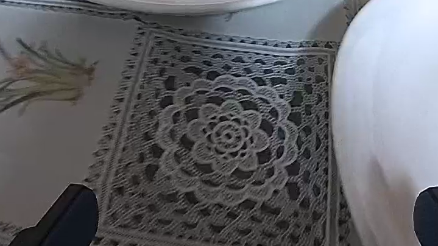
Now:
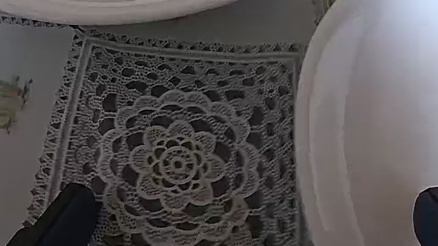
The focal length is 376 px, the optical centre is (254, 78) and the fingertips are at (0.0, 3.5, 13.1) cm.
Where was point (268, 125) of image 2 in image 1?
[307, 106]
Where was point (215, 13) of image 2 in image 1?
[260, 11]
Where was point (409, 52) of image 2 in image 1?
[426, 53]
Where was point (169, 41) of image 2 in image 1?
[222, 35]
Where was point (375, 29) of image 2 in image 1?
[396, 34]
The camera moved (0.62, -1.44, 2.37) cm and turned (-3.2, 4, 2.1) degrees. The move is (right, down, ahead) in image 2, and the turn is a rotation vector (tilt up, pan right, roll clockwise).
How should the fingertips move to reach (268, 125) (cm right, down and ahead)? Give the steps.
Match in image 1: (307, 106)
Lens distortion: small
Corrected for the turn = (307, 106) rotated by (3.2, -4, -2.1) degrees = (281, 83)
Disparity in y = 83 - 125 = -42 px
Pixels from centre = 83 - 78 = 5 px
Depth = (focal length * move down - pixels from centre * move ahead) / disparity = (376 * (-1.44) - 5 * 2.37) / (-42) = (-541.44 - 11.85) / (-42) = -553.29 / (-42) = 13.2 cm
Right of the camera = (x - centre x) * depth / focal length = (268 - 254) * 13.2 / 376 = 0.5 cm
Down from the camera = (y - centre y) * depth / focal length = (125 - 78) * 13.2 / 376 = 1.6 cm
Offset = (right, down, depth) - fingertips = (0.5, 1.6, 13.2) - (0.0, 3.5, 13.1) = (0.5, -1.9, 0.1) cm
Would closing now pinch that exact spot? maybe
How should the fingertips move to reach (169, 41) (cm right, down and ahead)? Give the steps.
Match in image 1: (222, 35)
Lens distortion: small
Corrected for the turn = (222, 35) rotated by (3.2, -4, -2.1) degrees = (193, 15)
Disparity in y = 15 - 41 = -26 px
Pixels from centre = 15 - 78 = -63 px
Depth = (focal length * move down - pixels from centre * move ahead) / disparity = (376 * (-1.44) - (-63) * 2.37) / (-26) = (-541.44 - (-149.31)) / (-26) = -392.13 / (-26) = 15.1 cm
Right of the camera = (x - centre x) * depth / focal length = (169 - 254) * 15.1 / 376 = -3.4 cm
Down from the camera = (y - centre y) * depth / focal length = (41 - 78) * 15.1 / 376 = -1.5 cm
Offset = (right, down, depth) - fingertips = (-3.4, -1.5, 15.1) - (0.0, 3.5, 13.1) = (-3.4, -5.0, 2.0) cm
Would closing now pinch that exact spot? no
